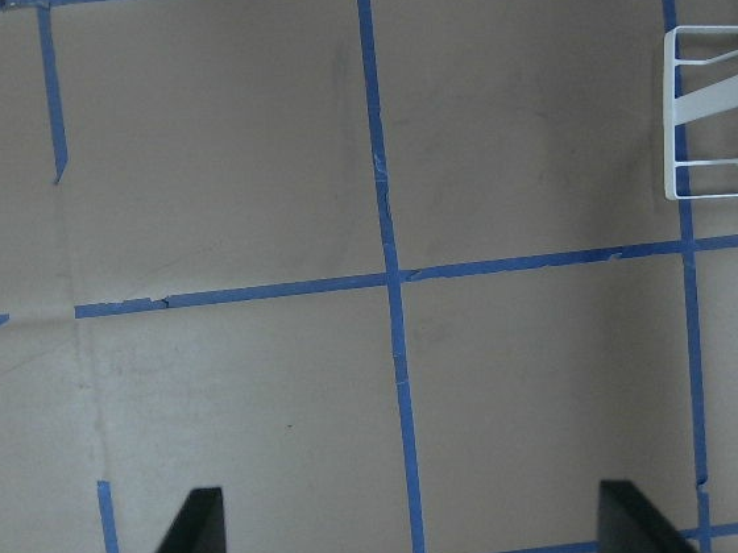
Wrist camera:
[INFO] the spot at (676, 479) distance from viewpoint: 504 mm.
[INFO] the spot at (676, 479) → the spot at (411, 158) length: 340 mm.
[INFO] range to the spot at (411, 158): 478 mm.
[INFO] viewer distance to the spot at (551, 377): 494 mm.
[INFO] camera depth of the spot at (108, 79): 465 mm.
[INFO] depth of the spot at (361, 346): 486 mm.
